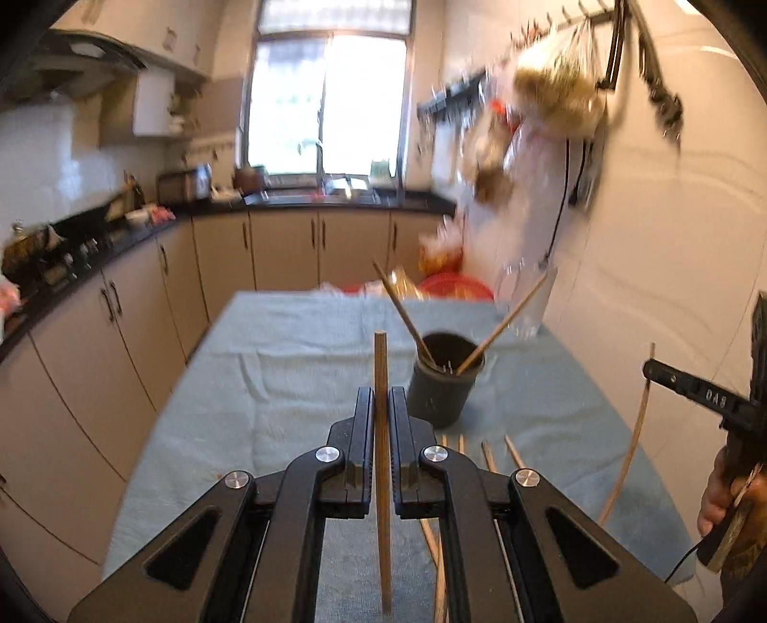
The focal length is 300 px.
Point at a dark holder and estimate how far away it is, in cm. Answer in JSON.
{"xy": [437, 394], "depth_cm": 32.1}
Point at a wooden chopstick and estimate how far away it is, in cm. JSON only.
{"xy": [424, 351], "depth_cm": 32.6}
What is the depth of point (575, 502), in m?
0.244
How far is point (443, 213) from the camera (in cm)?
147.7
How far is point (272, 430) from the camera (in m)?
0.322
